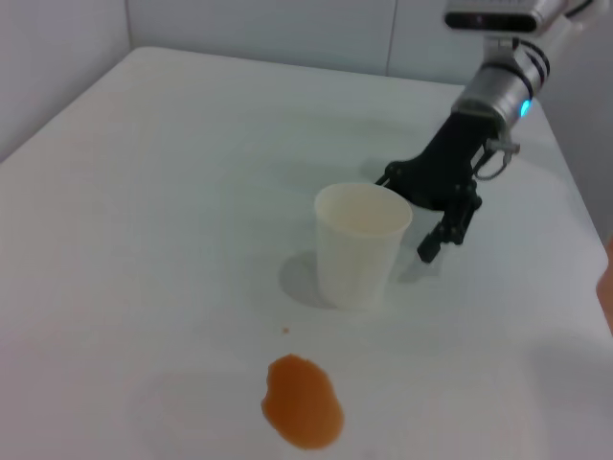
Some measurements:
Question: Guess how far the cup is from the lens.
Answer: 41.2 centimeters

